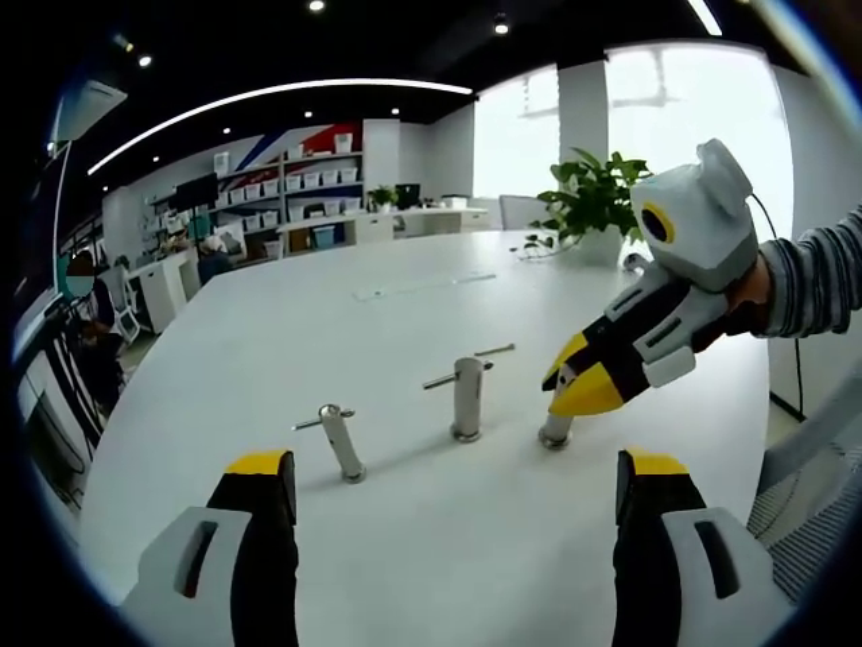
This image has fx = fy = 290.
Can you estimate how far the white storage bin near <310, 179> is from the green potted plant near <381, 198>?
Taking depth into account, the green potted plant near <381, 198> and the white storage bin near <310, 179> are 207.1 centimetres apart.
